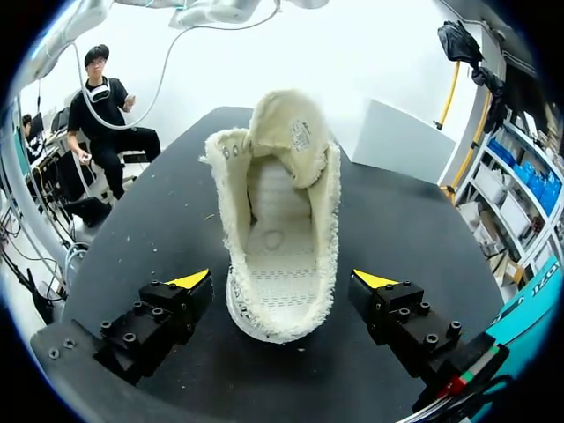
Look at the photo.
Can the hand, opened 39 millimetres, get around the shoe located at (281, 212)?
no

